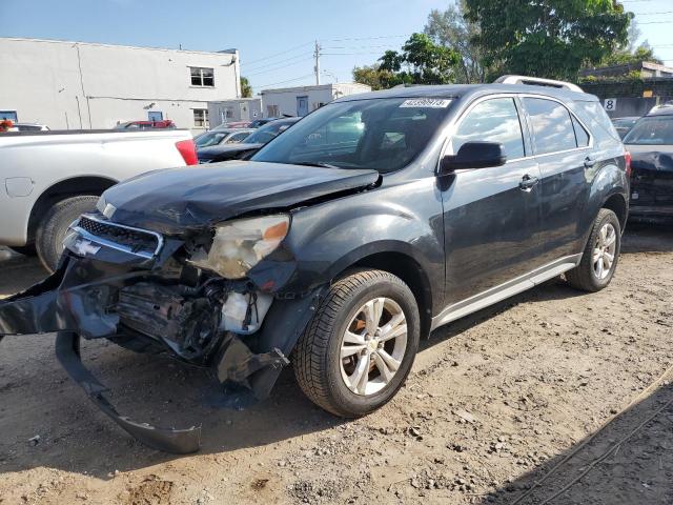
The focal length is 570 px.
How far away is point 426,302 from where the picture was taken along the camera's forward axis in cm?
346

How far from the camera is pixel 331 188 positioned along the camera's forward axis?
302 cm

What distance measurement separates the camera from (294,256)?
276 cm

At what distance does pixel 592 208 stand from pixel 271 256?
3.27 m

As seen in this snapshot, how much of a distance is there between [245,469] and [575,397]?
78.9 inches

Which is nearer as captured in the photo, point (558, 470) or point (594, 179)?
point (558, 470)

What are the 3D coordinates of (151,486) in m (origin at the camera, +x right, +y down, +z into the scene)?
(-0.85, 1.08, 2.62)

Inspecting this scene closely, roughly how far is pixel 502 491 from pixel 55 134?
5.06 metres

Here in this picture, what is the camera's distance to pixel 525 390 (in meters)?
3.49

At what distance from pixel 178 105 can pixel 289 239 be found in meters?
41.6

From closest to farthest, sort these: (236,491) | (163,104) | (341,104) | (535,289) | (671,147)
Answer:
(236,491)
(341,104)
(535,289)
(671,147)
(163,104)

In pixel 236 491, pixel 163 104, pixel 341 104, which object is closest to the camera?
pixel 236 491

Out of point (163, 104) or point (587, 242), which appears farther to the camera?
point (163, 104)

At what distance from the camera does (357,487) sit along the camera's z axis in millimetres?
2607

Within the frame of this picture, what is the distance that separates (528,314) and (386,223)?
228 cm

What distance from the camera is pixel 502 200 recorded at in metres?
3.86

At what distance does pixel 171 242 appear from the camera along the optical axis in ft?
9.30

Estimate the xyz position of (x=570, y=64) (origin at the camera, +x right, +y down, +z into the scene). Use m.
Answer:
(9.48, -7.60, 22.98)

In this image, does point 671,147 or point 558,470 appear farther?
point 671,147

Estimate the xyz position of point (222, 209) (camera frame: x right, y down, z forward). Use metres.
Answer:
(-0.56, -0.21, 2.77)

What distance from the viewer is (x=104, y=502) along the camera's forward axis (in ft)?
8.24

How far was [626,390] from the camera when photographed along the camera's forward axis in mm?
3494

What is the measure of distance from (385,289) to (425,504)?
1084 millimetres
